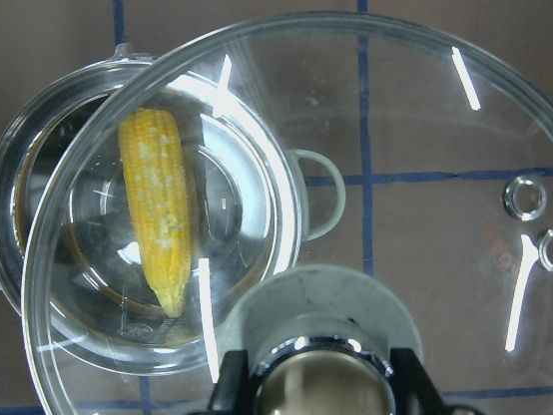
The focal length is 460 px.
The z-distance from the camera to pixel <259, 392> is 13 cm.
The distance from the camera to pixel <469, 255> is 48 cm.
Pixel <499, 222> has a depth from the camera of 48 cm.
Pixel <499, 222> lies at a distance from pixel <466, 217> of about 3 cm.
Seen from the camera, pixel <466, 217> lies at a depth of 48 cm.
